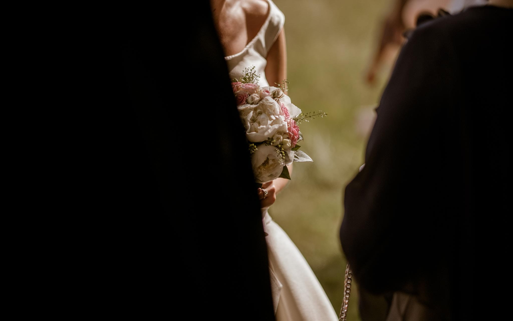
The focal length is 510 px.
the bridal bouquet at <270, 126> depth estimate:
42.4 inches.
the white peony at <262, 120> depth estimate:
42.9 inches.
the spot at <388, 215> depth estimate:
41.1 inches.
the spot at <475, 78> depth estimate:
37.9 inches.
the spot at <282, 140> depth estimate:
43.7 inches.
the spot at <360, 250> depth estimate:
43.2 inches.
